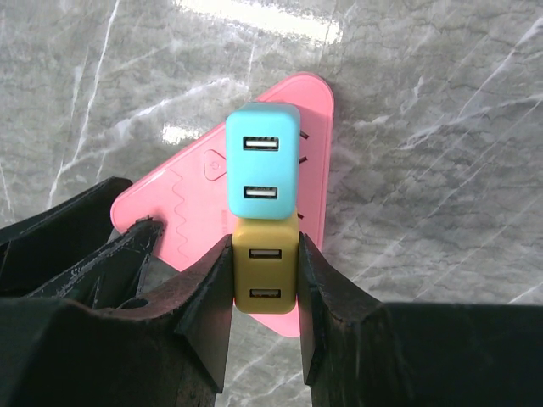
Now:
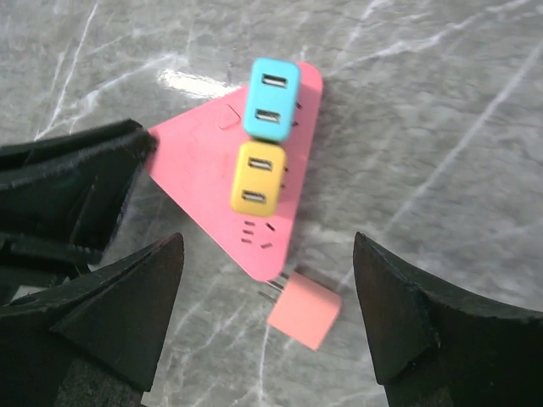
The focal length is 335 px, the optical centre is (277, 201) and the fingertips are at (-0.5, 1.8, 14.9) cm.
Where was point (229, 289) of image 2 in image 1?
[295, 348]
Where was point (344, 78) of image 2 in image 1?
[473, 128]
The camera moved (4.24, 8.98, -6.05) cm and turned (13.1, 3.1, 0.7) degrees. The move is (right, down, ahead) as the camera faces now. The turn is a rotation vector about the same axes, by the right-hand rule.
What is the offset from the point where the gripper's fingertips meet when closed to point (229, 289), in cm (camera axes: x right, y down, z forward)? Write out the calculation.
Same point in image 1: (295, 348)
Lens distortion: small
With the camera's turn undone = (295, 348) rotated by (-13.1, -3.1, -0.7) degrees = (281, 451)
Parallax in y = 451 - 289 = 162 px
Pixels from centre = 451 - 201 = 250 px
Depth = (focal length * move down - pixels from centre * move ahead) / parallax = (335 * 8.98 - 250 * (-6.05)) / 162 = (3008.3 - (-1512.5)) / 162 = 4520.8 / 162 = 27.9 cm
Right of the camera = (x - centre x) * depth / focal length = (229 - 277) * 27.9 / 335 = -4.0 cm
Down from the camera = (y - centre y) * depth / focal length = (289 - 201) * 27.9 / 335 = 7.3 cm
From the fingertips = (right, down, depth) - fingertips = (-4.0, 7.3, 27.9) - (-0.5, 1.8, 14.9) = (-3.5, 5.5, 13.0) cm
Between the fingers? no
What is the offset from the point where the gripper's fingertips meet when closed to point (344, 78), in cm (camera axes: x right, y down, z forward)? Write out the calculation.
Same point in image 1: (473, 128)
Lens distortion: small
With the camera's turn undone = (473, 128) rotated by (-13.1, -3.1, -0.7) degrees = (445, 205)
Parallax in y = 205 - 78 = 127 px
Pixels from centre = 205 - 201 = 4 px
Depth = (focal length * move down - pixels from centre * move ahead) / parallax = (335 * 8.98 - 4 * (-6.05)) / 127 = (3008.3 - (-24.2)) / 127 = 3032.5 / 127 = 23.9 cm
Right of the camera = (x - centre x) * depth / focal length = (344 - 277) * 23.9 / 335 = 4.8 cm
Down from the camera = (y - centre y) * depth / focal length = (78 - 201) * 23.9 / 335 = -8.8 cm
From the fingertips = (right, down, depth) - fingertips = (4.8, -8.8, 23.9) - (-0.5, 1.8, 14.9) = (5.3, -10.6, 9.0) cm
Between the fingers? no
